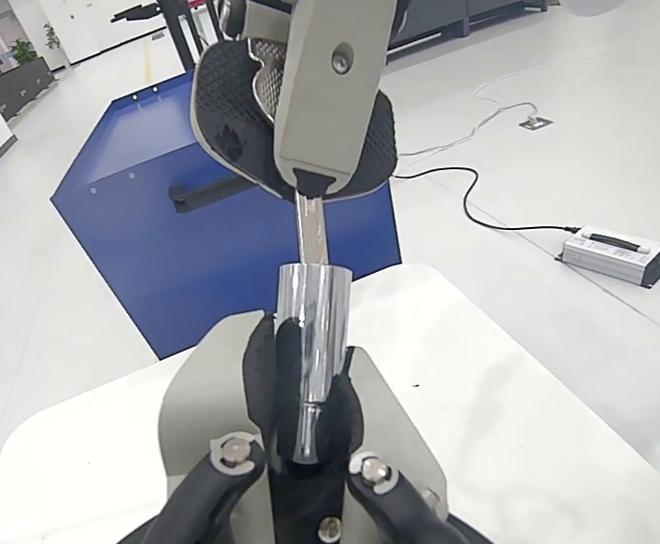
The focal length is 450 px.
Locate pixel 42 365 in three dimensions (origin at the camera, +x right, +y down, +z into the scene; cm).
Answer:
(-118.8, 37.0, 173.7)

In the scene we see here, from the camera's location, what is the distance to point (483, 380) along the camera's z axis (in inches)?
16.79

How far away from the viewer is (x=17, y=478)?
45.6 cm

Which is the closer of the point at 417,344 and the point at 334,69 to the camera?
the point at 334,69

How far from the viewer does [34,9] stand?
5.98 meters

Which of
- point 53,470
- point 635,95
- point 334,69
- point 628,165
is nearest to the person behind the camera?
point 334,69

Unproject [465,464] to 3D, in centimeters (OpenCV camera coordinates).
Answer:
(11.4, 15.9, 35.6)

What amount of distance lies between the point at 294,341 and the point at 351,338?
42.2 cm

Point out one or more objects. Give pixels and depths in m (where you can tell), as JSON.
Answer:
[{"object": "small metal key", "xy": [308, 232], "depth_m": 0.120}, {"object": "blue cabinet", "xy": [203, 165]}, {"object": "chrome lock cylinder", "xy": [316, 344], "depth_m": 0.109}]

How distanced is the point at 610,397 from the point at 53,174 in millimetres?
4747

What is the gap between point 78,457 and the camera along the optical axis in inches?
18.22

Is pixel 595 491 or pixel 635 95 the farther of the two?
pixel 635 95

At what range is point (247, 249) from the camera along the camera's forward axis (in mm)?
622

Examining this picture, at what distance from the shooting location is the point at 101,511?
1.160 feet

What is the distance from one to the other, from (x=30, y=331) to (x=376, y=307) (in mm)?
2053

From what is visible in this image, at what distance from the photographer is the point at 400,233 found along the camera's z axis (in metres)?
1.95

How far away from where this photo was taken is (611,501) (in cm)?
30.3

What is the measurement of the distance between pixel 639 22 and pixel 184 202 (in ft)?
13.77
